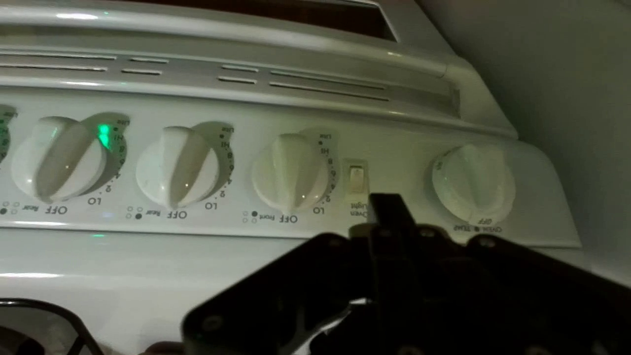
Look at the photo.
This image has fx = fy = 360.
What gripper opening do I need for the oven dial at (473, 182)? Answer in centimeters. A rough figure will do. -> Best guess: 5 centimeters.
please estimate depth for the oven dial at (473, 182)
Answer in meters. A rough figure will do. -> 0.24 meters from the camera.
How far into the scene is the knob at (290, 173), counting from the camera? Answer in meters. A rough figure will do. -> Approximately 0.22 meters.
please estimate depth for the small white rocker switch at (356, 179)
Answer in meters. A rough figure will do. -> It's roughly 0.25 meters from the lens.
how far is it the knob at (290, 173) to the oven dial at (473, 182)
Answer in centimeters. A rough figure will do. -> Estimated: 12 centimeters.
